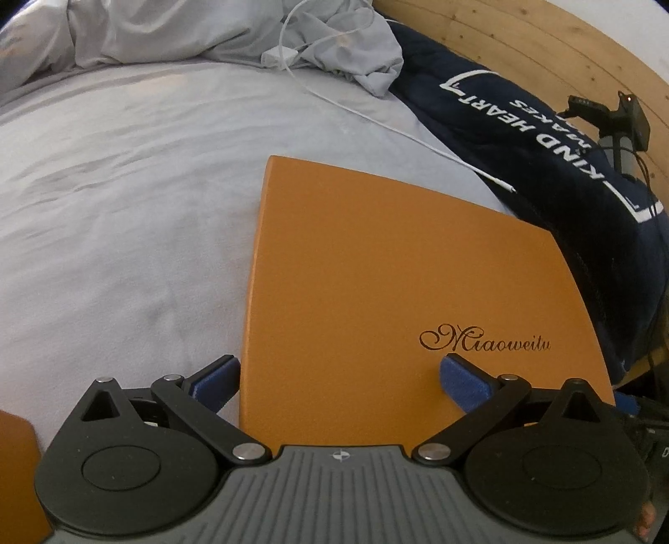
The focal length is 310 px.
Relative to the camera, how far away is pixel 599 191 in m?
0.245

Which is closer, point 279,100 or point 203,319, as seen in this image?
point 203,319

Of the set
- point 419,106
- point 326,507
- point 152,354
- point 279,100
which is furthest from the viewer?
point 419,106

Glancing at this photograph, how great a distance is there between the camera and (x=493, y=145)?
347 mm

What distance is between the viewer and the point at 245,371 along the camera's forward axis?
0.113 meters

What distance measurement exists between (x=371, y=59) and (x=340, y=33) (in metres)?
0.094

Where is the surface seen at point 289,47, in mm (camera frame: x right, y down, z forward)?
(-99, -432, 439)

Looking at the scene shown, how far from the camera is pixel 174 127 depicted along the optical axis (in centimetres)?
25.0

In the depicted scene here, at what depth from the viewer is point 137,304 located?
14.6cm

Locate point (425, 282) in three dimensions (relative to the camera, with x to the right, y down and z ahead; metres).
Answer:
(0.043, -0.002, 0.161)

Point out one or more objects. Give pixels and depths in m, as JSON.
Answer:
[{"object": "grey bed", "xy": [126, 188], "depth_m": 0.189}, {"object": "orange box", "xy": [402, 293], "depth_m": 0.152}]

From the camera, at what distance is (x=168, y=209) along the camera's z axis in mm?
190

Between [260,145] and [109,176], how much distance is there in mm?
142

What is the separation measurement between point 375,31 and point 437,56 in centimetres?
13.4

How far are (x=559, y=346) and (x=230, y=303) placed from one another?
8.19 inches

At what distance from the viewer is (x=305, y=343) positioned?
126 mm

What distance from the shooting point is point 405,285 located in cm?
15.6

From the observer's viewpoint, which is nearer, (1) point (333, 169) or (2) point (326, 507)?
(2) point (326, 507)
